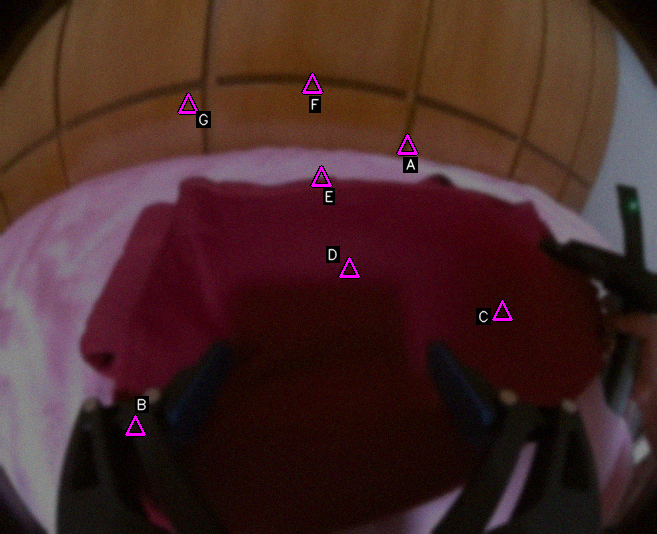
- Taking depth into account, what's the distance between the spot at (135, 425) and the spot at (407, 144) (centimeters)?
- Around 56.5 cm.
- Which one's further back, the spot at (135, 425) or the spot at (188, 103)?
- Farther: the spot at (188, 103)
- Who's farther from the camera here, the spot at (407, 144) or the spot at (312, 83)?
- That's the spot at (407, 144).
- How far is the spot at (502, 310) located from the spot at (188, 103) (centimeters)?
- It comes to 50.9 cm.
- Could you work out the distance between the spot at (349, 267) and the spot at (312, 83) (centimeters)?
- Close to 38.1 cm.
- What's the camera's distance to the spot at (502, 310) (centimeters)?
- I'd estimate 14.6 cm.
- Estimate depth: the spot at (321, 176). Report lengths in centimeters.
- The camera is 30.7 cm from the spot at (321, 176).
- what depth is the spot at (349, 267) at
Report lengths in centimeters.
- That's 15.1 cm.
